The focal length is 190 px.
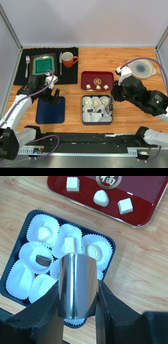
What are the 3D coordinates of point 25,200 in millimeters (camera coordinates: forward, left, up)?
(425, 133, 137)

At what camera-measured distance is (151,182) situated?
39.7 cm

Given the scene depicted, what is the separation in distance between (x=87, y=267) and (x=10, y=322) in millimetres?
59

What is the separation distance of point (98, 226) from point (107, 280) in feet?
0.388

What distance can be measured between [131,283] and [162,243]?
0.341ft

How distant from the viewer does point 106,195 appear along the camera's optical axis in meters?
0.394

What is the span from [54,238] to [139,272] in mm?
190

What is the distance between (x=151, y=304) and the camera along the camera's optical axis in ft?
1.256

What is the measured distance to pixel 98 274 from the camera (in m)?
0.367

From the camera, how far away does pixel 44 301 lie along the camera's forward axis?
96mm

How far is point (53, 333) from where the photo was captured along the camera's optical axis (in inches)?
3.40

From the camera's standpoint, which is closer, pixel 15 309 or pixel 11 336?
pixel 11 336

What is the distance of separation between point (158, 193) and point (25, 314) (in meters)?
0.396

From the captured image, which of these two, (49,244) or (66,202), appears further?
(66,202)

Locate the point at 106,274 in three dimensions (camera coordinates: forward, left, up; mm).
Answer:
(397, -47, -31)

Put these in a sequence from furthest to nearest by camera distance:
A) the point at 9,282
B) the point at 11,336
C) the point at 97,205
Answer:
the point at 97,205 > the point at 9,282 > the point at 11,336

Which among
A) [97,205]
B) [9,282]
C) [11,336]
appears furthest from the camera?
[97,205]

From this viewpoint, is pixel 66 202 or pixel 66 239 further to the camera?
pixel 66 202

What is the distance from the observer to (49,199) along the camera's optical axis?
0.420 meters

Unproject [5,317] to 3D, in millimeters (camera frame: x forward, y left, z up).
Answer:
(408, 177, -129)

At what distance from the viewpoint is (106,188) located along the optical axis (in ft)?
1.332

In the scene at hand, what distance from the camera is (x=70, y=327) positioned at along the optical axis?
361 mm

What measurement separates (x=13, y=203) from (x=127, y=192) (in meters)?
0.258
